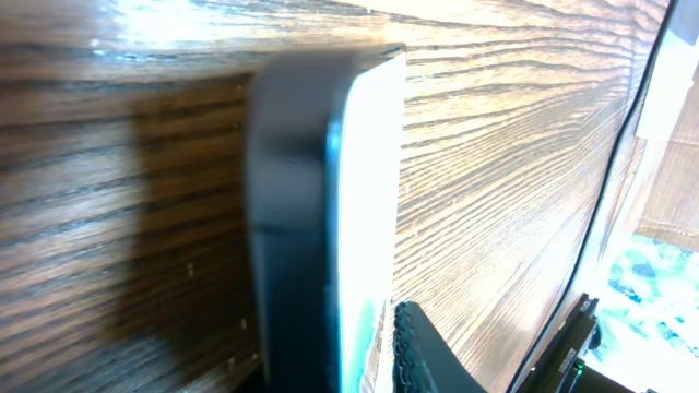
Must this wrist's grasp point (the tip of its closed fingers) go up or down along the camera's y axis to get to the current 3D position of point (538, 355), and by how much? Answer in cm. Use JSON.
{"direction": "down", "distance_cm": 14.7}

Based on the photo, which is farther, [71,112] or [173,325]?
[173,325]

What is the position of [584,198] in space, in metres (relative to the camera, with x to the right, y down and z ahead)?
(0.210, 0.001, 0.315)

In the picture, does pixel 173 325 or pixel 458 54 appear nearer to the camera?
pixel 173 325

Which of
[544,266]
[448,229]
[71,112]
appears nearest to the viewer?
[71,112]

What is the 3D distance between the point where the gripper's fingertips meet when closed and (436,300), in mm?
80

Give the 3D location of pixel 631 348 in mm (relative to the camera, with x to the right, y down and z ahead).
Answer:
(695, 375, 866)

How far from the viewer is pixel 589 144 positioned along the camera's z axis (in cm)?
27.0

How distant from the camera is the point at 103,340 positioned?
6.5cm

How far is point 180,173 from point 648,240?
1009 millimetres

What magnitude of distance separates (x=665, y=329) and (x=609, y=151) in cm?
75.8

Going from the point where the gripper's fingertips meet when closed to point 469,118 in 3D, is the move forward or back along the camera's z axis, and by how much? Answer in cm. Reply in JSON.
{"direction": "forward", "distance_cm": 3.7}

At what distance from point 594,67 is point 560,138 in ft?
0.172

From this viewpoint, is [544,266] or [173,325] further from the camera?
[544,266]

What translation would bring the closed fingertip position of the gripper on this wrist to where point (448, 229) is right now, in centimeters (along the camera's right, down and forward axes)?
(4.2, -2.0, 5.3)

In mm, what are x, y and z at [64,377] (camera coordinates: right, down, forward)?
(-51, 32, 63)

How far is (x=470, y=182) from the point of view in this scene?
0.149 metres

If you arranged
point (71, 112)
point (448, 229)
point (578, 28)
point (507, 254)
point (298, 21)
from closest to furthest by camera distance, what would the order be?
1. point (71, 112)
2. point (298, 21)
3. point (448, 229)
4. point (578, 28)
5. point (507, 254)

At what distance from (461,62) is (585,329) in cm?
46.8

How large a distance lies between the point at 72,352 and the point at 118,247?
0.020 meters

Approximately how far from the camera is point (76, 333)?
6.2 cm

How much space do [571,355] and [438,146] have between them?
1.350ft

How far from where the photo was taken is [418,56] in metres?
0.102

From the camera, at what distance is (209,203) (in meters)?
0.071

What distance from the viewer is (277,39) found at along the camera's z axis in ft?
0.233

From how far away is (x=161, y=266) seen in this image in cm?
6.8

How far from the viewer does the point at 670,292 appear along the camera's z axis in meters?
0.782
